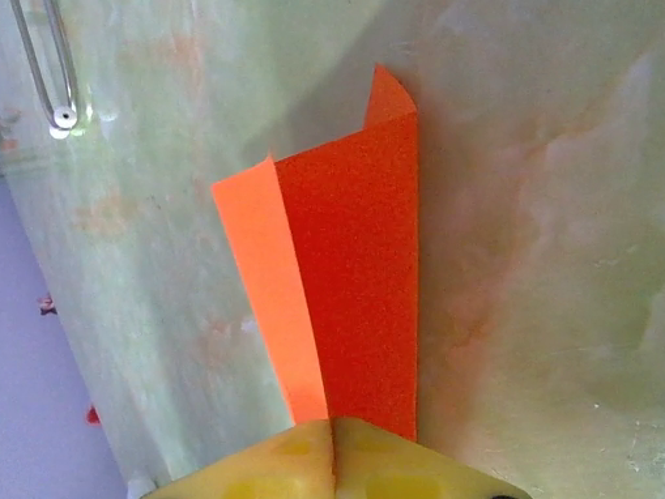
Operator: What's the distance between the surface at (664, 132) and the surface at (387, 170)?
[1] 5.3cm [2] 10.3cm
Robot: 1
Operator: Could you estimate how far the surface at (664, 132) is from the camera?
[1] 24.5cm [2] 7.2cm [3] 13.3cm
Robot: 2
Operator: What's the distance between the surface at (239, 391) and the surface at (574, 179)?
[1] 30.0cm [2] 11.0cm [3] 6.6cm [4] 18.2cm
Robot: 4
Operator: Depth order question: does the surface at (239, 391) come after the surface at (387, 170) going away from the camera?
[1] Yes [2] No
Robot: 1
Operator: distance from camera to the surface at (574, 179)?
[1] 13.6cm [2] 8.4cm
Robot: 2
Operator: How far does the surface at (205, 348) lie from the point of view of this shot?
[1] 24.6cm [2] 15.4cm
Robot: 1
